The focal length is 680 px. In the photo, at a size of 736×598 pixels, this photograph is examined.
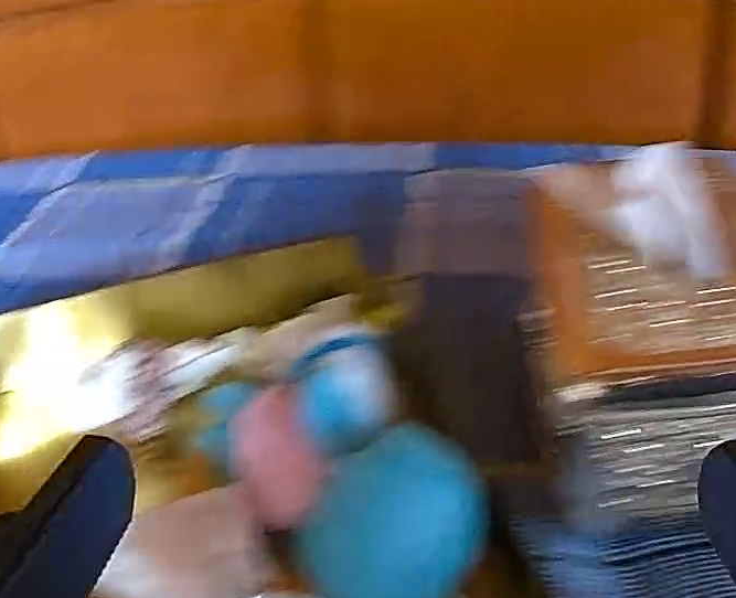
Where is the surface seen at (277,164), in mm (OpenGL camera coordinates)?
(-80, 117, -586)

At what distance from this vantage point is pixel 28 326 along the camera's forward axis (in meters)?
0.364

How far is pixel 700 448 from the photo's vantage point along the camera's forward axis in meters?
0.223

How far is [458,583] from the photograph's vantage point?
0.231 metres

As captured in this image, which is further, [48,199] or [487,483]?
[48,199]

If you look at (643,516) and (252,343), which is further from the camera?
(252,343)

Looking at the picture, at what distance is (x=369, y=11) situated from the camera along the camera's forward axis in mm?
567

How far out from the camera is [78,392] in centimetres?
31.0

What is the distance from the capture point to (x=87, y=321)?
14.77 inches

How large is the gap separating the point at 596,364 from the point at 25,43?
2.147ft

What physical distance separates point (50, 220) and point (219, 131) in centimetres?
19.3

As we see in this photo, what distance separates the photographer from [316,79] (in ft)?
2.002

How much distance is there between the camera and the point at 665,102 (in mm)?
582

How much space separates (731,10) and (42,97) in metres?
0.702

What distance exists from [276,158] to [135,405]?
0.341m

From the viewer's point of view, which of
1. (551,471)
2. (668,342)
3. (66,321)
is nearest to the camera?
(668,342)

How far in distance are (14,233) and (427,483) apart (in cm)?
47.4

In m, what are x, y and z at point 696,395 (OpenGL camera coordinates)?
(0.111, -0.035, -0.210)

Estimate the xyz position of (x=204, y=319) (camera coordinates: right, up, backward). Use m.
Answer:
(-0.097, -0.013, -0.398)

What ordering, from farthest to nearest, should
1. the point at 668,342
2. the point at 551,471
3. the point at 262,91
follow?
the point at 262,91
the point at 551,471
the point at 668,342

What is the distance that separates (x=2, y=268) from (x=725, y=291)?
505 mm

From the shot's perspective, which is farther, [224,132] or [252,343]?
[224,132]

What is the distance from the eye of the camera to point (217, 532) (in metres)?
0.242
